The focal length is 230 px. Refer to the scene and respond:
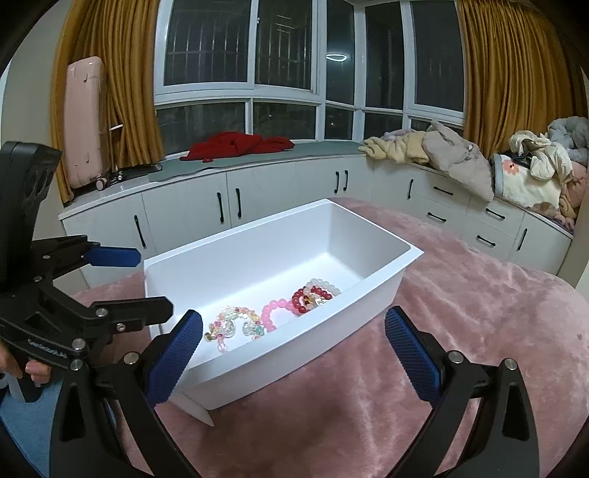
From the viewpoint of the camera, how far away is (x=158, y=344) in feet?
0.24

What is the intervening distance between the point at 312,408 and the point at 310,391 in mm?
20

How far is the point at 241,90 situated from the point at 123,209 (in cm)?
110.5

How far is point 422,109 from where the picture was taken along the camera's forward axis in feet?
4.63

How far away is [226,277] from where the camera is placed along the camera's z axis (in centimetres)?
30.8

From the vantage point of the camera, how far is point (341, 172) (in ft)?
4.11

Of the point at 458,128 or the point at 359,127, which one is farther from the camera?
the point at 359,127

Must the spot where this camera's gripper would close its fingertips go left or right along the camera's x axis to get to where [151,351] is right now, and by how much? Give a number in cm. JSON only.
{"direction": "left", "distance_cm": 5.8}

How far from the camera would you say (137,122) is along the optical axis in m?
0.78

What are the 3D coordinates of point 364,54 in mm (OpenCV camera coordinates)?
(680, -1857, 1559)

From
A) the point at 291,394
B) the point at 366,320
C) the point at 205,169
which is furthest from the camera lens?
the point at 205,169

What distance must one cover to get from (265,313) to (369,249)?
0.17m

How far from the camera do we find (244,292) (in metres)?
0.33

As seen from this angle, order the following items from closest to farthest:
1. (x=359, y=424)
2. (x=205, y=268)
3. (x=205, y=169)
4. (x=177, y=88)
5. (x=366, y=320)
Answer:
(x=359, y=424) < (x=366, y=320) < (x=205, y=268) < (x=205, y=169) < (x=177, y=88)

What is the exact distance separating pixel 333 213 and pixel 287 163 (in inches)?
29.21

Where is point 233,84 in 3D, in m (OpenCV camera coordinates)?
(-0.403, -1.049, 1.174)

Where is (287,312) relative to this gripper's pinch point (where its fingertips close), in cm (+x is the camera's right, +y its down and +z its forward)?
(-1.1, 5.5, 16.4)

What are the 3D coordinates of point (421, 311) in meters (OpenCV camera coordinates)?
(0.175, 0.094, 0.268)

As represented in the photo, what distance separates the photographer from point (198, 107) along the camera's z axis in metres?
1.14

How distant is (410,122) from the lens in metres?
1.58

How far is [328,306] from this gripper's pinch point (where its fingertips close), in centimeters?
5.9

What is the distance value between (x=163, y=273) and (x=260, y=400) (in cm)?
18.9

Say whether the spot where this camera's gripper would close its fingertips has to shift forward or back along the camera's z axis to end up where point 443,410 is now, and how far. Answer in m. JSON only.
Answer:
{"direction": "back", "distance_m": 0.089}

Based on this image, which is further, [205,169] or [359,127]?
[359,127]

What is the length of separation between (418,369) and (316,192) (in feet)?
3.86

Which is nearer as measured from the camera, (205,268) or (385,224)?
(205,268)

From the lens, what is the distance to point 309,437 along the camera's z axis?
150 millimetres
